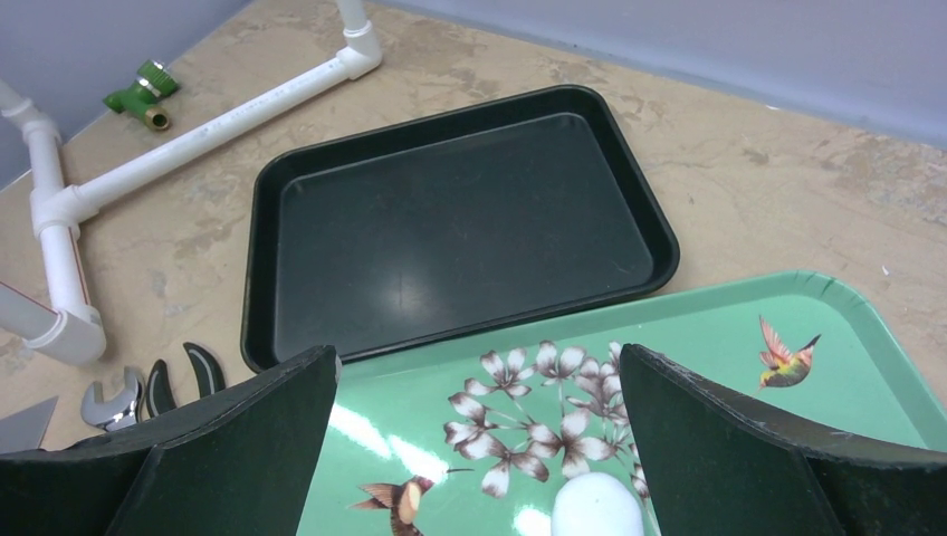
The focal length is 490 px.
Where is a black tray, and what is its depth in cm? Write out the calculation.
Location: (461, 222)
Endpoints: (247, 270), (646, 181)
Apparent size = sqrt((646 - 247)^2 + (270 - 181)^2) = 409 px
Physical size ≈ 34.1 cm
Depth = focal length * physical size / apparent size = 490 * 34.1 / 409 = 40.9 cm
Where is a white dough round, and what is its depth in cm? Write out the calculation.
Location: (596, 510)
Endpoints: (555, 504), (638, 504)
Apparent size = 638 - 555 = 83 px
Physical size ≈ 4.8 cm
Depth = focal length * physical size / apparent size = 490 * 4.8 / 83 = 28.3 cm
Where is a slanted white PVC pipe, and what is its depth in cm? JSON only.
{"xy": [64, 206], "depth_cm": 47.1}
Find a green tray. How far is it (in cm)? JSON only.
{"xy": [409, 391], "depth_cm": 35.3}
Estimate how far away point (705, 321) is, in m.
0.350
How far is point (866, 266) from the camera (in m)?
0.358
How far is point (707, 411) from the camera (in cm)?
9.1
